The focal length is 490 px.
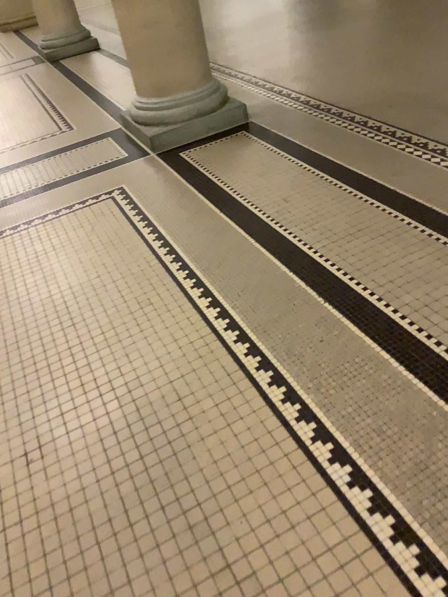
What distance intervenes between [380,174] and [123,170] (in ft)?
5.29

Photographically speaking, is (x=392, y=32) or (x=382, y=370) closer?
(x=382, y=370)

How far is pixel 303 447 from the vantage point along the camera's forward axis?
1.36 meters

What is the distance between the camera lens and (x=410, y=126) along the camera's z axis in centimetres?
297

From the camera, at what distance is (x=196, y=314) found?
1901mm

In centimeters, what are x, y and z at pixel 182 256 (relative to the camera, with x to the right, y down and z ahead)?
(-19, -16, 223)

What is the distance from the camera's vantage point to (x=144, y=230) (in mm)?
2492

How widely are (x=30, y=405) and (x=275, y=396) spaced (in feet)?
2.75

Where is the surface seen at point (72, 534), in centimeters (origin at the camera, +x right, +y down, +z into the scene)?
(-39, 63, 129)

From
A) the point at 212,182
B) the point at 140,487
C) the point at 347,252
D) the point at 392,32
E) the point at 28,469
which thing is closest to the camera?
the point at 140,487

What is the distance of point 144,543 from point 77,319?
1.02 meters

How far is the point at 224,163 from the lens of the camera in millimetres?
2973

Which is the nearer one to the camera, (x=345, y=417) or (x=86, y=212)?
(x=345, y=417)

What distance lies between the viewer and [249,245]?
7.27 ft

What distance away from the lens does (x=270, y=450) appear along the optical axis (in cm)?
138

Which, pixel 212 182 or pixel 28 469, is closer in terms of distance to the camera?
pixel 28 469

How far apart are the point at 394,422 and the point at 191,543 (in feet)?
2.07

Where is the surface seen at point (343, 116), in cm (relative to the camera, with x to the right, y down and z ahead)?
(80, -117, 328)

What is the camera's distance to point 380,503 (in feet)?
3.92

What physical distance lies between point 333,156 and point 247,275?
3.82 ft

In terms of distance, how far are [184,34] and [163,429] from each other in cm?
262

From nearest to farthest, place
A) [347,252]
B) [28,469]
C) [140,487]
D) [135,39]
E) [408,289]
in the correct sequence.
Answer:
[140,487]
[28,469]
[408,289]
[347,252]
[135,39]

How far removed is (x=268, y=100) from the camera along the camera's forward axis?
379 centimetres
